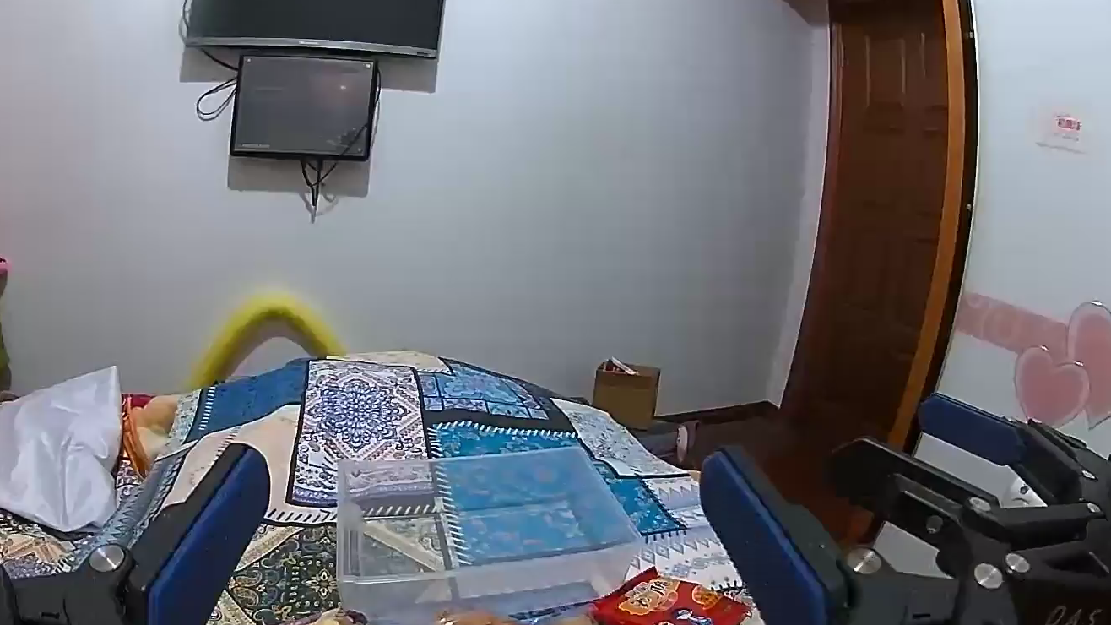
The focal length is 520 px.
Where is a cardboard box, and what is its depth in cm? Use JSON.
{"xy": [627, 396], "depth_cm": 153.1}
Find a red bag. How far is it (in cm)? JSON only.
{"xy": [684, 621], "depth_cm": 33.4}
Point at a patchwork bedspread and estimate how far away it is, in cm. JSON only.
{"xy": [308, 415], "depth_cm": 64.8}
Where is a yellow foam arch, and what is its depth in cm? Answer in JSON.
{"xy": [284, 308], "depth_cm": 143.6}
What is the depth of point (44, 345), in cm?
121.8
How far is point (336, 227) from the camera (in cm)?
145.0
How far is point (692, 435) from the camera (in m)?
1.483
